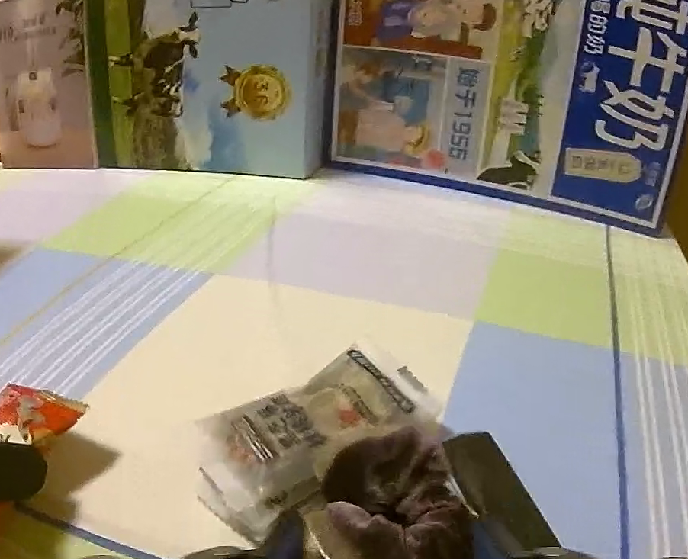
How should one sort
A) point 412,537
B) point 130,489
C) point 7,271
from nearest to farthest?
point 412,537 → point 130,489 → point 7,271

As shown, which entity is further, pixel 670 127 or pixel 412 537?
pixel 670 127

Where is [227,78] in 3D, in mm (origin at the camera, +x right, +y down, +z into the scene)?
(-94, -165, 435)

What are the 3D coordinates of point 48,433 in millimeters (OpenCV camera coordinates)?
(-103, 48, 173)

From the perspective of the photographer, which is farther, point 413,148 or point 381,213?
point 413,148

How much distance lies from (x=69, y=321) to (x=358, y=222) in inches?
7.82

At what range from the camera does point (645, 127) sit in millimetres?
380

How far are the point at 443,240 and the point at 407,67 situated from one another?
0.514 ft

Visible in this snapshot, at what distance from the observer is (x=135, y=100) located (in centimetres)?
46.0

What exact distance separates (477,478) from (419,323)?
4.31 inches

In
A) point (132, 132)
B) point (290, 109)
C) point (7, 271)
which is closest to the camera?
point (7, 271)

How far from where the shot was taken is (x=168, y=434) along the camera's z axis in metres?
0.21

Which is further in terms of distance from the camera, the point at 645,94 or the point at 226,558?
the point at 645,94

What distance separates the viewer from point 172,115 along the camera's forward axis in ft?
1.51

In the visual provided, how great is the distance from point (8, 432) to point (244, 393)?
0.326ft

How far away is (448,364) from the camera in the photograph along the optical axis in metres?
0.25

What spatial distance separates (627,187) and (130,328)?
36.4 centimetres

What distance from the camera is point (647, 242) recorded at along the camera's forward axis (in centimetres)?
40.0

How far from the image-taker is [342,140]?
1.558ft

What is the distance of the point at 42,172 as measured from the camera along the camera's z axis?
1.658ft

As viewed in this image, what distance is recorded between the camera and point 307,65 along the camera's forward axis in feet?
1.37

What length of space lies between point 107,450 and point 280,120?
31.1cm

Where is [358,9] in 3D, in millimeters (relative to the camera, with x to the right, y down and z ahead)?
(8, -218, 421)
